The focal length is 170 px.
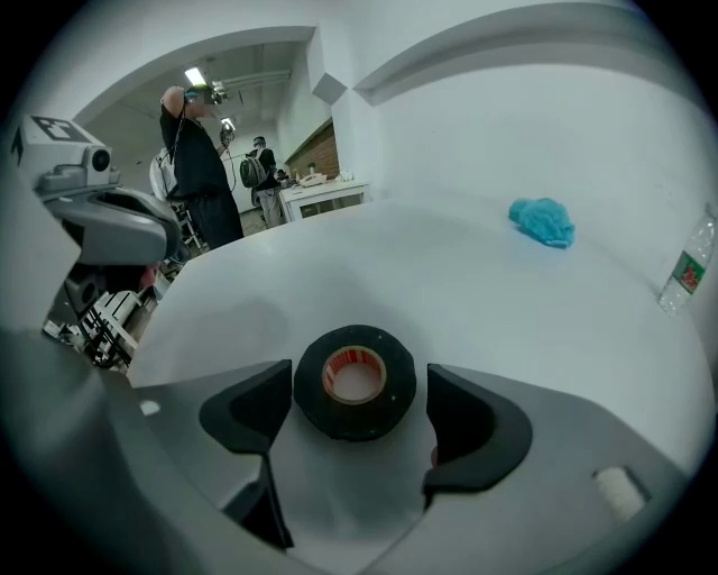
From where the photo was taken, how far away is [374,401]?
8.7cm

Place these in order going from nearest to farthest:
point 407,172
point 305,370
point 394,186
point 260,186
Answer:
point 305,370
point 407,172
point 394,186
point 260,186

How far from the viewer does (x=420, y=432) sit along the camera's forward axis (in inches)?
2.99

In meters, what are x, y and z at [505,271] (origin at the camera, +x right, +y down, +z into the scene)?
(0.187, -0.016, 0.178)

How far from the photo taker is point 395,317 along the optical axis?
0.150m

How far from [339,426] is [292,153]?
4.468 metres

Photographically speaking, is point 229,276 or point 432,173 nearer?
point 229,276

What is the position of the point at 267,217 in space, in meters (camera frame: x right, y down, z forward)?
(-1.437, -1.037, 2.357)

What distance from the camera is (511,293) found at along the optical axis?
0.486 feet

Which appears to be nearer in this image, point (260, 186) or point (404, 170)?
point (404, 170)

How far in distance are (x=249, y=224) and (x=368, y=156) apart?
3.549m

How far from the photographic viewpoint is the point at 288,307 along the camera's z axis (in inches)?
6.93

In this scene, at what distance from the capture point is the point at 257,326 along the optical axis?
0.517 feet

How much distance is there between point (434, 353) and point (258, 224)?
4185 mm

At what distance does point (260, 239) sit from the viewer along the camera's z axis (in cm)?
36.0

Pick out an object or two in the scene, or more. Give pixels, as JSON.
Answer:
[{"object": "ceiling lamp", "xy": [199, 80]}]

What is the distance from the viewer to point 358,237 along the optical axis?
0.975 ft

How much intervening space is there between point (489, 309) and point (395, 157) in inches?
49.58
